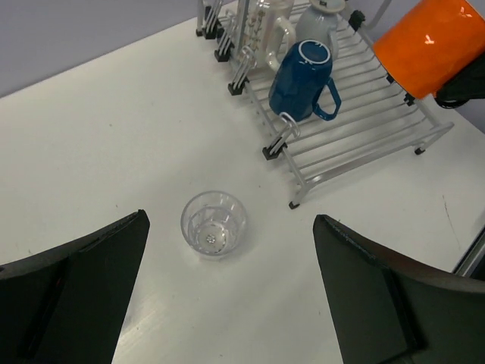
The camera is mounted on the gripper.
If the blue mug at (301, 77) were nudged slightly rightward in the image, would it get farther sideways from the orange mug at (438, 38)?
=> no
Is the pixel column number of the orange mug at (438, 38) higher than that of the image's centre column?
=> yes
